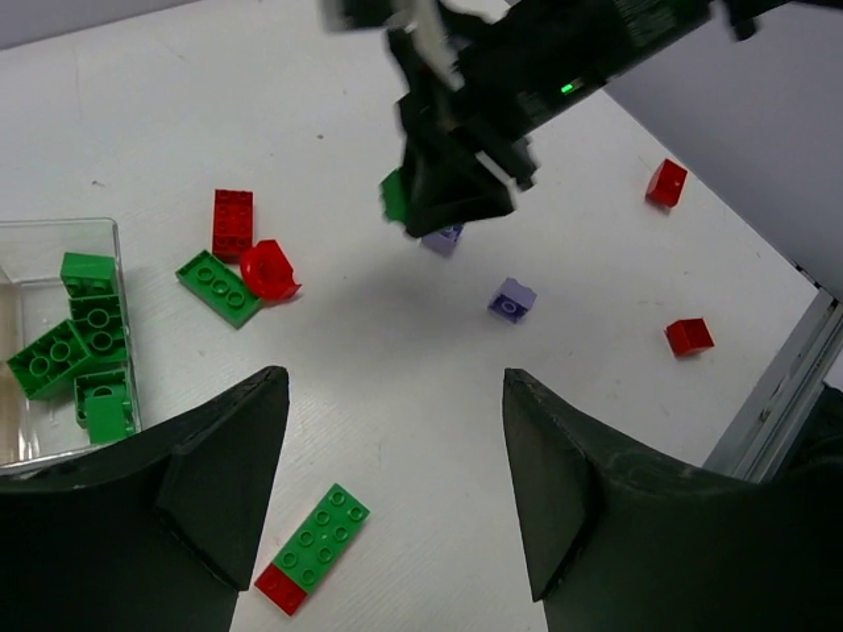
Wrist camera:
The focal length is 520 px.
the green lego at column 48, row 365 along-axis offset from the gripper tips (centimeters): 11
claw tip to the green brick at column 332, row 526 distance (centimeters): 23
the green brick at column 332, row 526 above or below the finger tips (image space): below
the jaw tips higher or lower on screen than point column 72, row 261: lower
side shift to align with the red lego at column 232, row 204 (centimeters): left: 15
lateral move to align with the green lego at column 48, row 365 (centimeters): left: 24
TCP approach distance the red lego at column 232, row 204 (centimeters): 27
